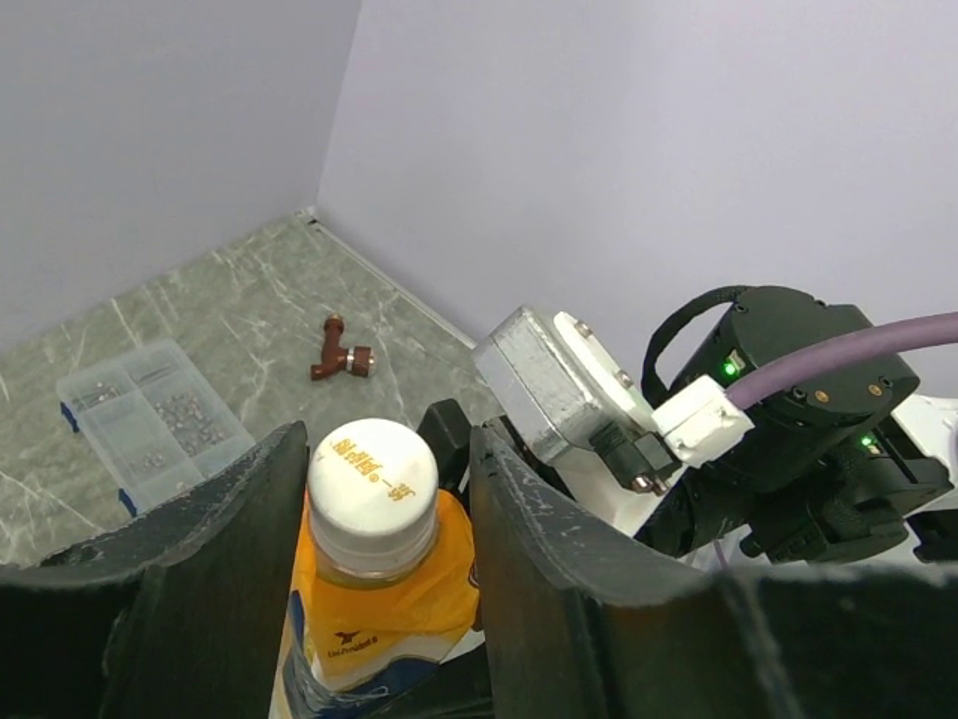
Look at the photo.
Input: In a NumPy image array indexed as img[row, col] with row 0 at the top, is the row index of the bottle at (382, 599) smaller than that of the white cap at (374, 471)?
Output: no
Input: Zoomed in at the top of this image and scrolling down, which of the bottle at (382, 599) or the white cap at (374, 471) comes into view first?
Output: the white cap
